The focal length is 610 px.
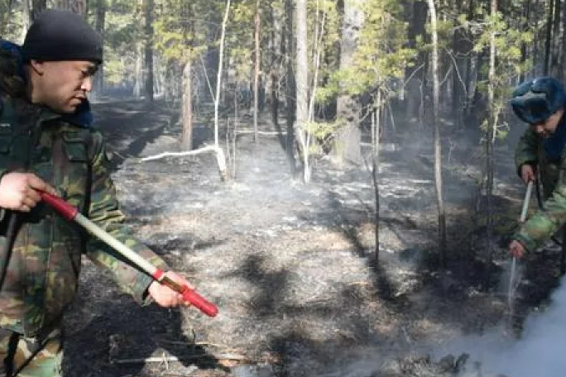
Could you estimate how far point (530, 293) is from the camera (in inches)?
297

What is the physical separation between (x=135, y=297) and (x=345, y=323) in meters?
3.99

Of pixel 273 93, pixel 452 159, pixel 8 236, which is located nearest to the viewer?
pixel 8 236

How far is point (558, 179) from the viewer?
4.77 meters

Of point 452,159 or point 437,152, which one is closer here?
point 437,152

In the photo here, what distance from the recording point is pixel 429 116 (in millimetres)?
28631

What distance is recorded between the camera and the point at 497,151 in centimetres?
2145

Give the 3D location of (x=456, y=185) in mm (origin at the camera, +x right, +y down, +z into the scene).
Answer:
(4208, -67, 14592)

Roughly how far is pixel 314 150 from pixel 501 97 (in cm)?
545

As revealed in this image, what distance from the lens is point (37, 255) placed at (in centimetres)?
278

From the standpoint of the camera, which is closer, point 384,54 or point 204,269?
point 204,269

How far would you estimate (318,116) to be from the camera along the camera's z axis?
24.6 meters

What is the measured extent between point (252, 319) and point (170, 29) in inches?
518

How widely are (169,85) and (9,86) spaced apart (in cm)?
3861

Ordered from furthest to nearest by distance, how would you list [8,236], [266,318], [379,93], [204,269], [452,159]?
[452,159], [379,93], [204,269], [266,318], [8,236]

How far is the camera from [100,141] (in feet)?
10.3

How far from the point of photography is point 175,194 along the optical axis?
1269 centimetres

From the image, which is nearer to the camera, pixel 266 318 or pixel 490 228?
pixel 266 318

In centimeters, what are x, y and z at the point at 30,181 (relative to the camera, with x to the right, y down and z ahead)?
(-97, -2, 246)

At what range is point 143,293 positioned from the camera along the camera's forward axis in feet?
9.93

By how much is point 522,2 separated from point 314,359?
20.6 metres

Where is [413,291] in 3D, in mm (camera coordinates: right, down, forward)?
(1692, 1335, 7734)

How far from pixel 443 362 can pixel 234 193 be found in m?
9.27
